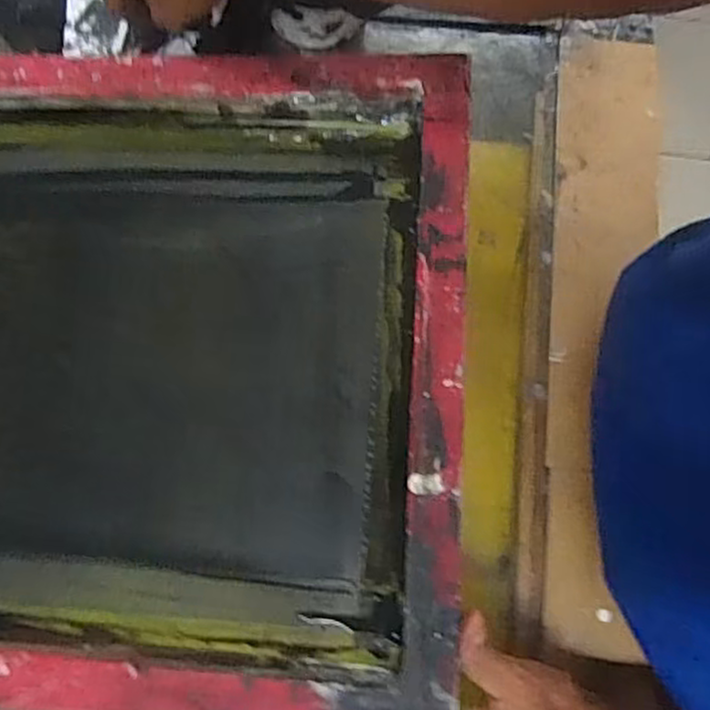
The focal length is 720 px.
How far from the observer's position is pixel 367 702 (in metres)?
0.391

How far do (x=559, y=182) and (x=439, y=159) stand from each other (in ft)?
0.438

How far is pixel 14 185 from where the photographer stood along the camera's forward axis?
0.489 m

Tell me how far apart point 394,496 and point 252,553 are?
0.092 m

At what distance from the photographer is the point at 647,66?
558 millimetres

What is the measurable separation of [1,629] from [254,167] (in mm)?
334

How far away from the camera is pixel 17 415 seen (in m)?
0.458

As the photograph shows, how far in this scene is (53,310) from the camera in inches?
18.60

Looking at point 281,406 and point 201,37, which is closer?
point 281,406

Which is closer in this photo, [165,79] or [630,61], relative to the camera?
[165,79]

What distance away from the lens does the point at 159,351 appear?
461 millimetres

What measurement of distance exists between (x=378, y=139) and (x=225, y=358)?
18.0cm

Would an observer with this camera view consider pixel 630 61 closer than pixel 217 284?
No

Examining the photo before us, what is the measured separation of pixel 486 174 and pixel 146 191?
252 millimetres

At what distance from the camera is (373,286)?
0.466m

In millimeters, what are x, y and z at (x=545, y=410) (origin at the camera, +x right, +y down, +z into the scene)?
(131, 37, 513)

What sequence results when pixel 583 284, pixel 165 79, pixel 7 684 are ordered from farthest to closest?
pixel 583 284 > pixel 165 79 > pixel 7 684

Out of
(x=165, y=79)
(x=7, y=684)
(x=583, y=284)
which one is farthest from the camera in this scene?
(x=583, y=284)

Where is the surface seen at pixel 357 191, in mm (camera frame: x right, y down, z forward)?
(1, -110, 478)

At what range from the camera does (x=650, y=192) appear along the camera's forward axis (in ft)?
1.786

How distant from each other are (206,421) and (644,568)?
25.9cm

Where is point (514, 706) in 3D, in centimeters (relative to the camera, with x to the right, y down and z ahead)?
(8.7, 19.4, 41.3)

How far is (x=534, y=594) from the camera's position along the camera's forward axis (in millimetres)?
494
